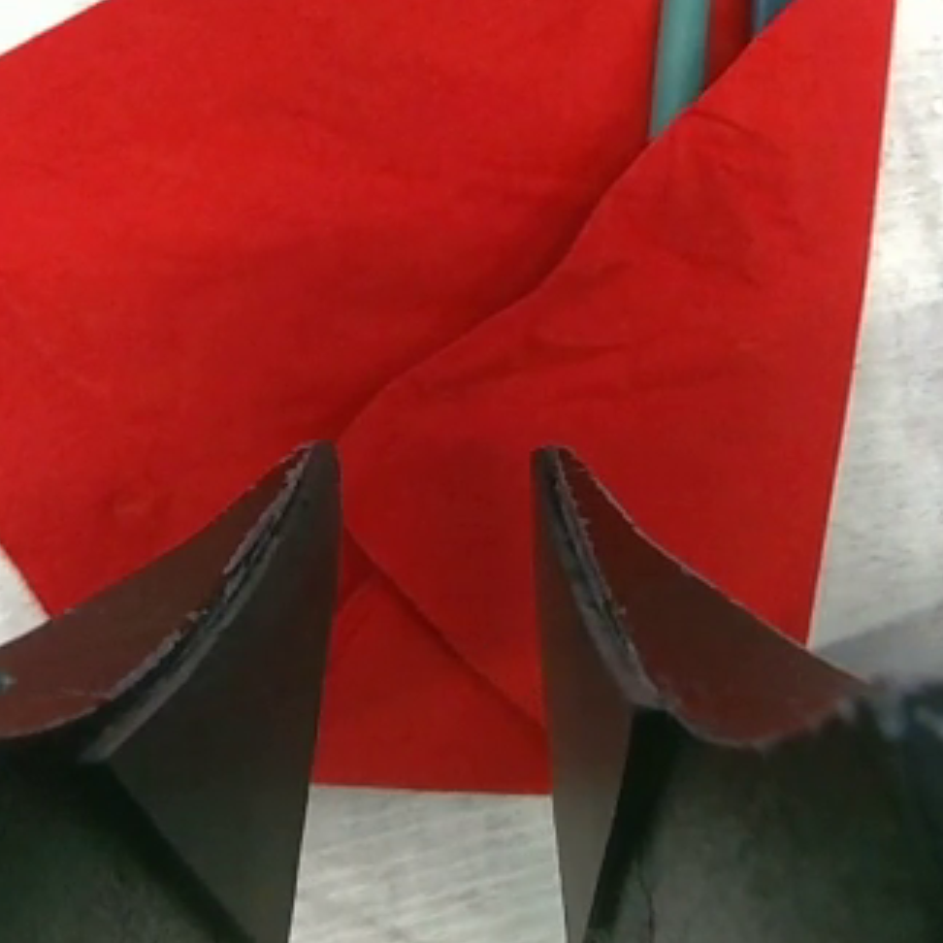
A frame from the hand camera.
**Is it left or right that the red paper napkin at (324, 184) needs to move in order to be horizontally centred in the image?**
Right.

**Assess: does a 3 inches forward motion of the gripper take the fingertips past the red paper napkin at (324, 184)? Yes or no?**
Yes.

